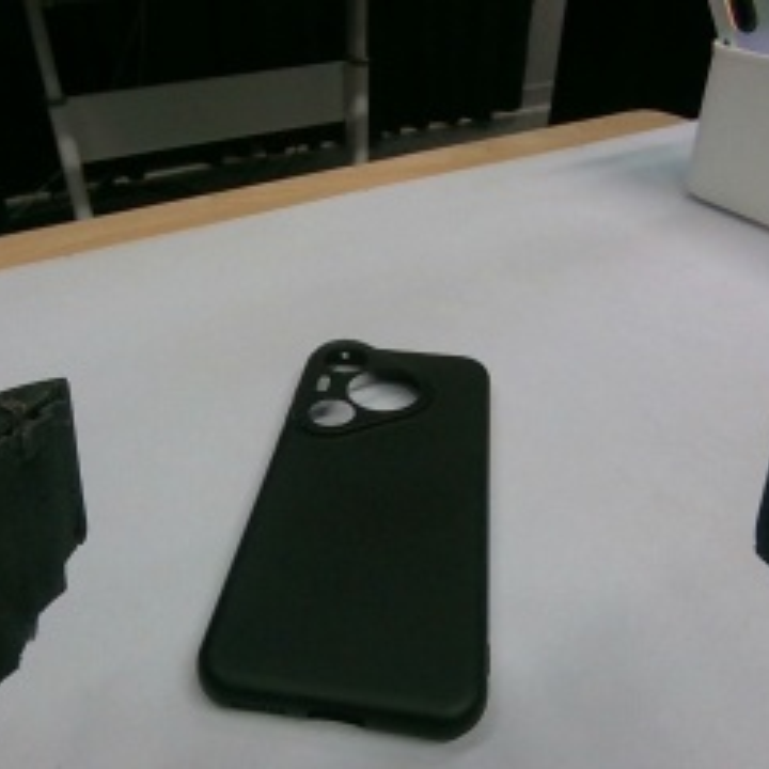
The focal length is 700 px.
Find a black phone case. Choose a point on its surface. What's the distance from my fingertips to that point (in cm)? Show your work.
Where the fingertips would meet: at (415, 432), depth ≈ 11.4 cm
Black phone case: at (347, 626), depth ≈ 19.2 cm
Forward = object depth - fingertip depth = 19.2 - 11.4 = 7.8 cm
Right of the fingertips ≈ -1.2 cm
Down from the fingertips ≈ 5.9 cm
Straight-line distance = sqrt(forward^2 + right^2 + down^2) = sqrt(7.8^2 + (-1.2)^2 + 5.9^2) = 9.9 cm
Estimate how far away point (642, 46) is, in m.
1.310
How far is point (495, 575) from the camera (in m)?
0.219
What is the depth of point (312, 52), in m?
1.938
